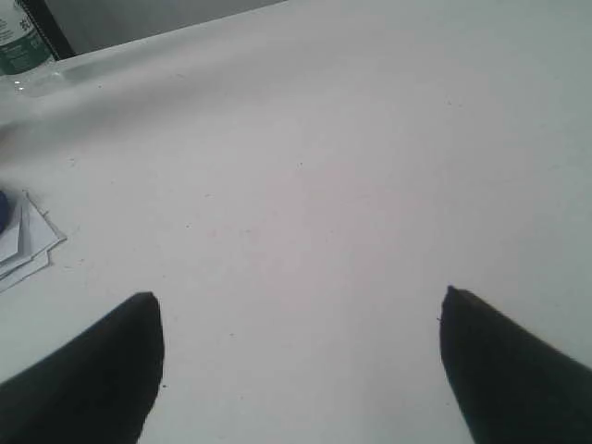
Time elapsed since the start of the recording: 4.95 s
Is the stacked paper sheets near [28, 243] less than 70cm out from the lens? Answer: yes
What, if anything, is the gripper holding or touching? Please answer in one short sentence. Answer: The gripper does not appear to be holding or touching anything.
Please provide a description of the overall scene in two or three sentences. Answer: The photo shows a pale, mostly empty tabletop, with two dark gripper fingers visible at the lower left and lower right. Several white sheets lie at the left edge beside a partly visible dark blue object. An item with green and white colouring is partly visible in the upper left corner.
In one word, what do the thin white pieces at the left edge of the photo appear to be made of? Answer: Paper
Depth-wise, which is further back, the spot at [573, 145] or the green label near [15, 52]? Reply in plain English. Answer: Of the spot at [573, 145] and the green label near [15, 52], the camera is farther from the green label near [15, 52].
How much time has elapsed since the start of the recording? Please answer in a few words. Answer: 4.95 seconds
